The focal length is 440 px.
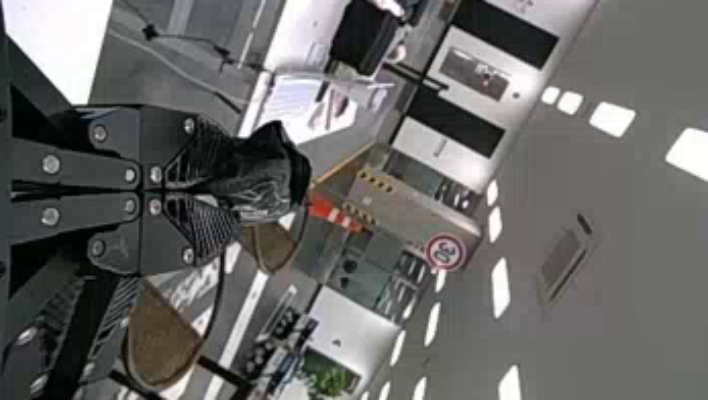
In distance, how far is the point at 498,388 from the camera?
408.4 cm

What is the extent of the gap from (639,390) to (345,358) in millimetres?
7467

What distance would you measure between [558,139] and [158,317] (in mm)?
6068

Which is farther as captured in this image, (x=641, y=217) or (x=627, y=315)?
(x=641, y=217)

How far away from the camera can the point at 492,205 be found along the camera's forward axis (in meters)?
8.14

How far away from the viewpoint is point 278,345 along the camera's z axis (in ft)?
24.49

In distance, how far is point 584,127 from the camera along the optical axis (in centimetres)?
536.3

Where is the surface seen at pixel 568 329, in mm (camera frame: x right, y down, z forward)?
(1682, 1019, 3373)

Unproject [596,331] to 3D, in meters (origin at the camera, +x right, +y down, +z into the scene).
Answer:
(1.694, 0.921, 2.983)

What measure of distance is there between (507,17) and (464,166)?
289.5 cm

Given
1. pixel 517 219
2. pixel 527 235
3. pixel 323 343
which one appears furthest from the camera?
pixel 323 343

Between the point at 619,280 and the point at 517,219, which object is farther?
the point at 517,219

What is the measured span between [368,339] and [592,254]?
6551 mm

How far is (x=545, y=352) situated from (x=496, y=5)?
659.4cm

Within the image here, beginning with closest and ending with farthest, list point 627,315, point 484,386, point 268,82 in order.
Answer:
point 268,82
point 627,315
point 484,386

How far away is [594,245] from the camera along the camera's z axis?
142.05 inches

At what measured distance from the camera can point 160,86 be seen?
6.386 feet

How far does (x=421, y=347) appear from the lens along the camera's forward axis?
7843 mm

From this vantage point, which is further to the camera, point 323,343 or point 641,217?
point 323,343

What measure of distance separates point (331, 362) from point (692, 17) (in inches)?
318.19

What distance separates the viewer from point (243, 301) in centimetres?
504.3

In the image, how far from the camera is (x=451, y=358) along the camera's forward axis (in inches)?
236.59

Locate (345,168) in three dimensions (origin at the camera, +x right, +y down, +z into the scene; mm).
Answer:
(-118, -499, 6962)
